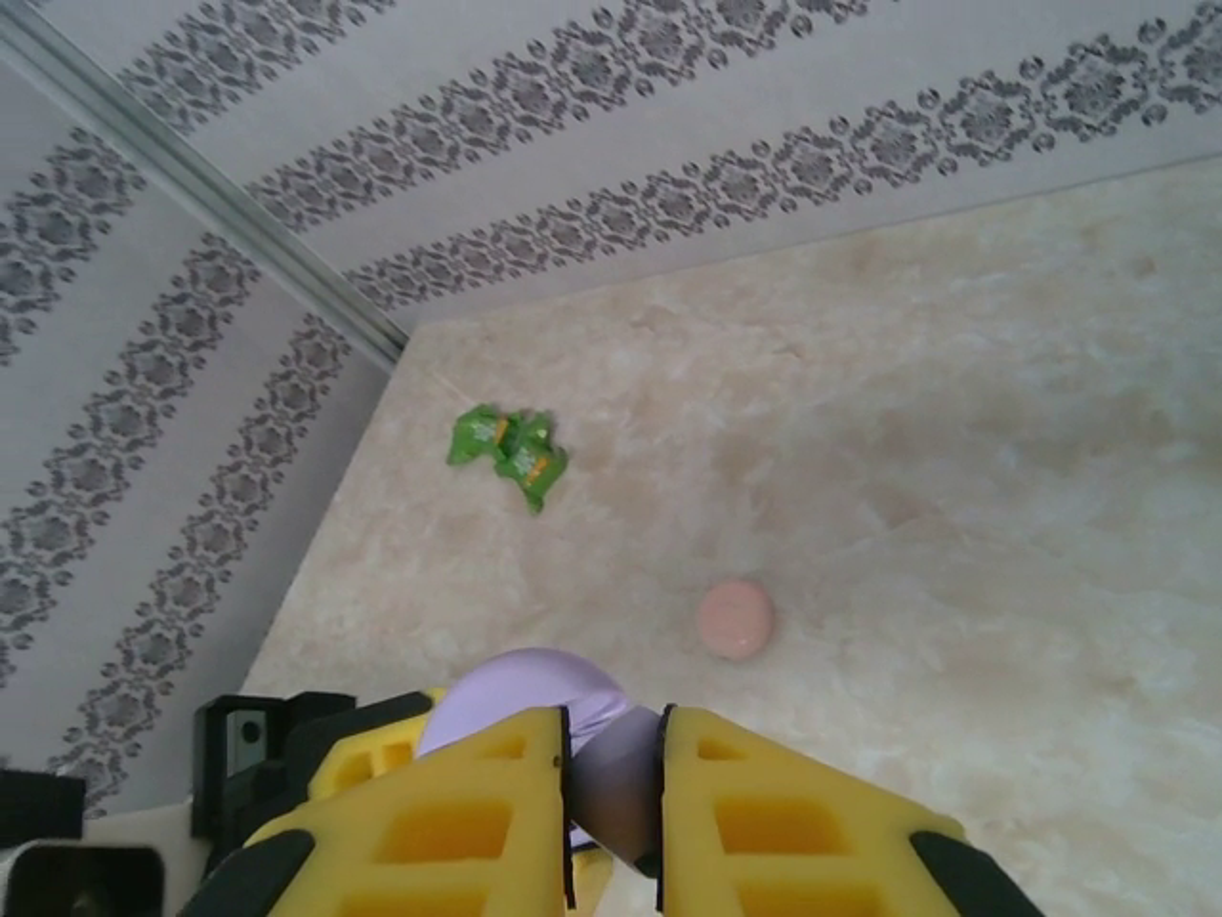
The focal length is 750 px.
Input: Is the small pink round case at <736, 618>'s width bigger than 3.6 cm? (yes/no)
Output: Yes
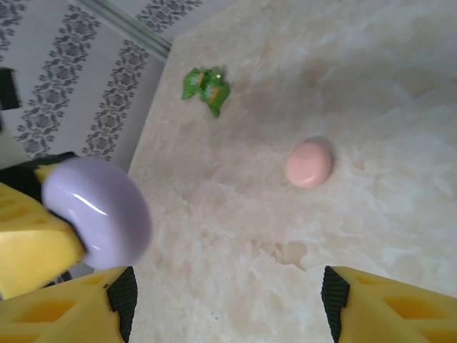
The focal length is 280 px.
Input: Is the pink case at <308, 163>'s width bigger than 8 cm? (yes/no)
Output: No
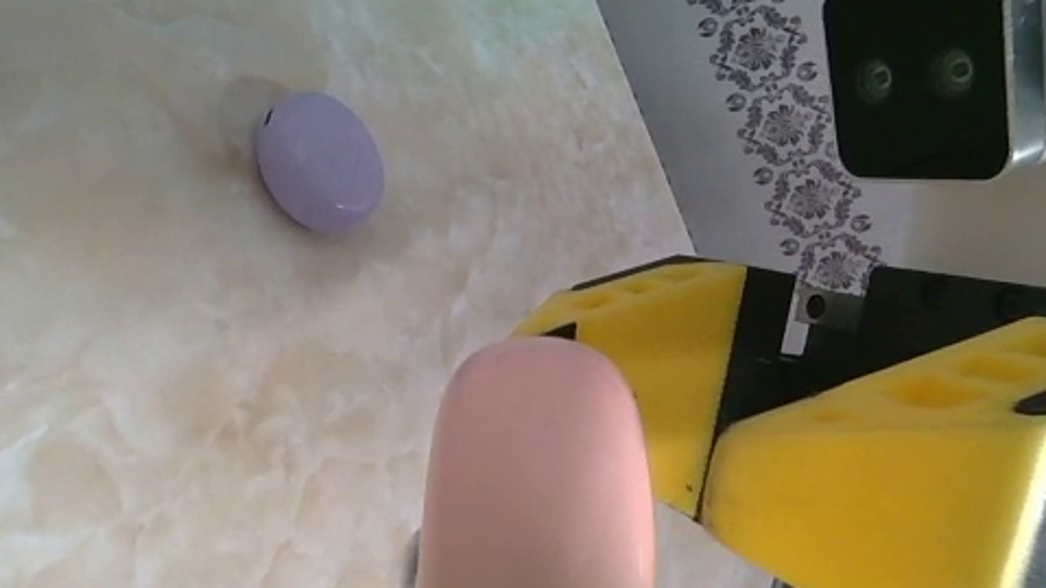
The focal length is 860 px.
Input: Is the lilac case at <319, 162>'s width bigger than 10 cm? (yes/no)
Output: No
